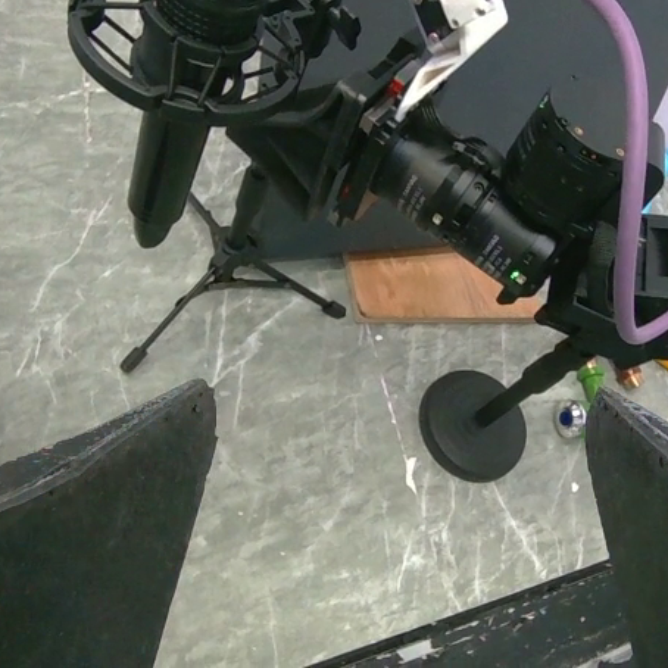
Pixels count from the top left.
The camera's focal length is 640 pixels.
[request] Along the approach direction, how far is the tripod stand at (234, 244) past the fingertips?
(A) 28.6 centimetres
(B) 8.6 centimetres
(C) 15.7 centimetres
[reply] (A) 28.6 centimetres
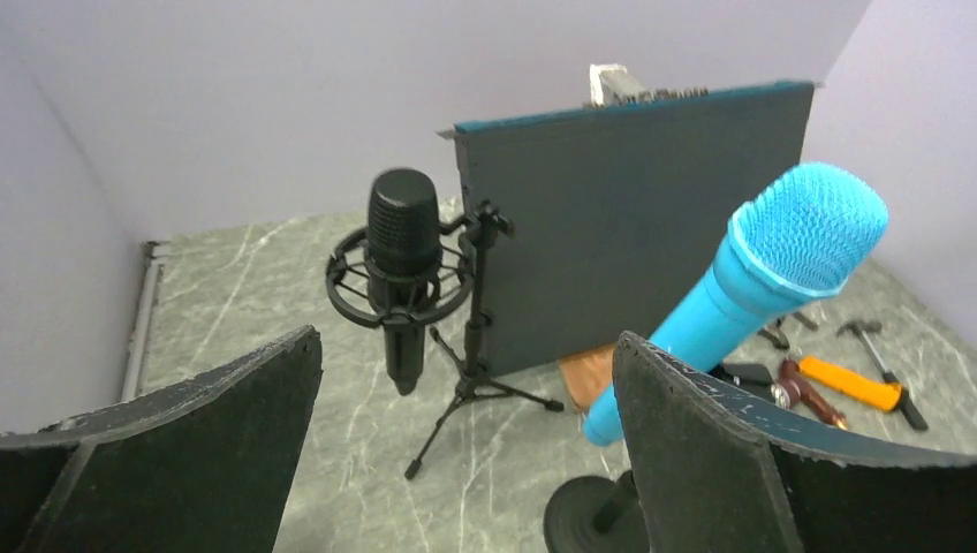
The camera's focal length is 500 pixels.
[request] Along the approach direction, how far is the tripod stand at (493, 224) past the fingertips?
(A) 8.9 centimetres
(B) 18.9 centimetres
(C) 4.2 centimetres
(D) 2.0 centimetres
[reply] (B) 18.9 centimetres
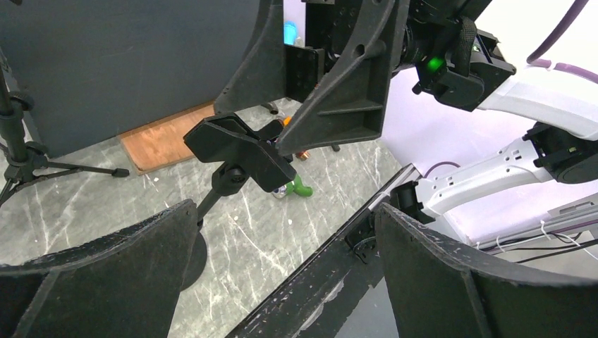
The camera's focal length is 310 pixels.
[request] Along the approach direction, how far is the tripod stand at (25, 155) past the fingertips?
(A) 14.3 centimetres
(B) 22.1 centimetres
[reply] (A) 14.3 centimetres
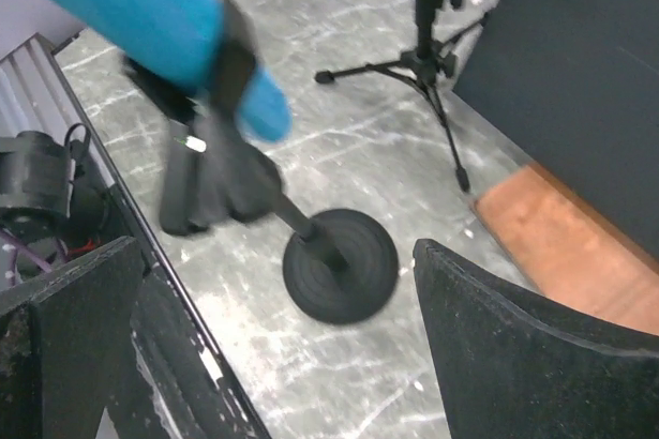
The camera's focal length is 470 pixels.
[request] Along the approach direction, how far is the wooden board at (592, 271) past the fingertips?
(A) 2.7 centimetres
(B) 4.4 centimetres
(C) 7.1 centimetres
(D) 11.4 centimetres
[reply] (D) 11.4 centimetres
